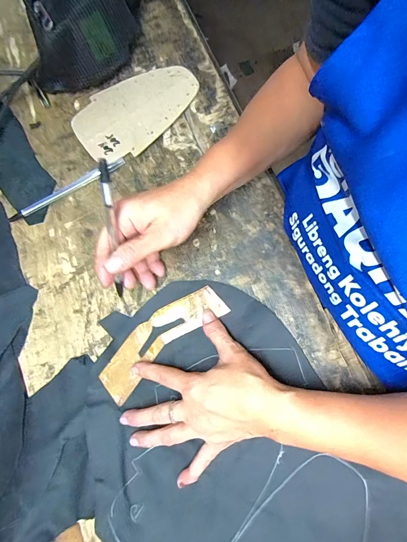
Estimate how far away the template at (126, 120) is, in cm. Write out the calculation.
Opposite edges: (82, 146), (192, 73)
Real size parallel to the image plane ≈ 16.9 cm
Apparent size = sqrt((192 - 82)^2 + (146 - 73)^2) = 132 px
Focal length ≈ 300 px
Depth = focal length * real size / apparent size = 300 * 16.9 / 132 = 38.4 cm
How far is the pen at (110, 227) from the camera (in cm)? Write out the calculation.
Opposite edges: (102, 158), (122, 297)
Real size parallel to the image plane ≈ 11.8 cm
Apparent size = sqrt((122 - 102)^2 + (297 - 158)^2) = 140 px
Depth = focal length * real size / apparent size = 300 * 11.8 / 140 = 25.3 cm
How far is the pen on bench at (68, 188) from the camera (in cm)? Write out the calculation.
Opposite edges: (9, 221), (123, 160)
Real size parallel to the image plane ≈ 15.4 cm
Apparent size = sqrt((123 - 9)^2 + (221 - 160)^2) = 129 px
Depth = focal length * real size / apparent size = 300 * 15.4 / 129 = 35.8 cm
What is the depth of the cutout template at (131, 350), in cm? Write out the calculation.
Opposite edges: (104, 387), (214, 291)
Real size parallel to the image plane ≈ 15.3 cm
Apparent size = sqrt((214 - 104)^2 + (387 - 291)^2) = 146 px
Depth = focal length * real size / apparent size = 300 * 15.3 / 146 = 31.4 cm
